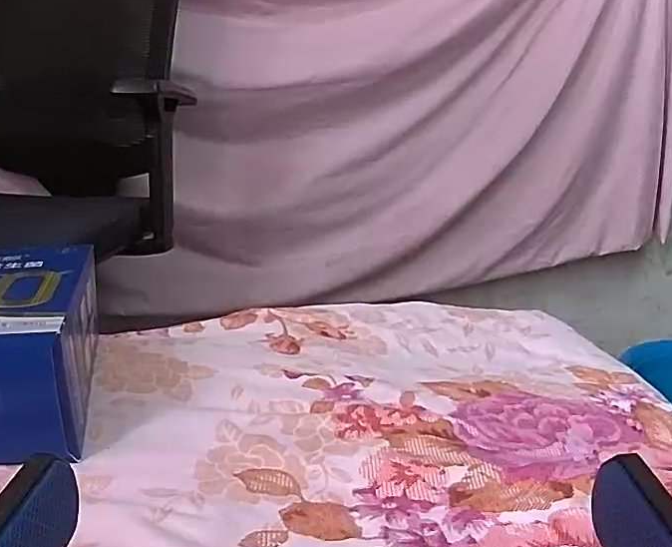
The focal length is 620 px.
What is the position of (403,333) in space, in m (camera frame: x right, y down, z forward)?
(0.060, 0.054, 0.544)

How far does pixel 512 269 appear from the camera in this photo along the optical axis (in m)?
1.405

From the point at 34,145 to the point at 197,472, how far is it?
0.989 metres

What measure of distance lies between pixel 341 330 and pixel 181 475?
0.276 metres

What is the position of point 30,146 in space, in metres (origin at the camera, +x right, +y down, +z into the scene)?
(-0.589, -0.248, 1.062)

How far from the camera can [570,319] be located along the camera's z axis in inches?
60.86

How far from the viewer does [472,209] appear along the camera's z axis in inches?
52.77

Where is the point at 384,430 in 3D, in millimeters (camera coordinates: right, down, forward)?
(27, 88, 337)

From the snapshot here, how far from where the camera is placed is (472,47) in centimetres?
126.6

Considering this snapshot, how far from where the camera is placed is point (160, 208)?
0.928m

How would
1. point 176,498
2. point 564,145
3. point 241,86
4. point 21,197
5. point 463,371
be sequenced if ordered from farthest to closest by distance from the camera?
point 564,145
point 241,86
point 21,197
point 463,371
point 176,498

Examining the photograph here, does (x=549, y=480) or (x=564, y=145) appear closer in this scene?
(x=549, y=480)

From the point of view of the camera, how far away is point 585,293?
153.2 centimetres

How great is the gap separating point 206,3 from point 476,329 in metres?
0.936

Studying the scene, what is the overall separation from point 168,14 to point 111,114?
20.6 centimetres

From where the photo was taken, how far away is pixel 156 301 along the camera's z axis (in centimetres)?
127.6

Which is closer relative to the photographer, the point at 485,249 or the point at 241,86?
the point at 241,86

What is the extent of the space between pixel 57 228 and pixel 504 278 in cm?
106.7

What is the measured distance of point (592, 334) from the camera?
1570 mm

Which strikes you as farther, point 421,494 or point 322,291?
point 322,291

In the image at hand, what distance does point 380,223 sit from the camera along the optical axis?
132.1 centimetres

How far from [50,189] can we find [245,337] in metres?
0.855

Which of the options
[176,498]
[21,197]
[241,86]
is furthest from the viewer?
[241,86]
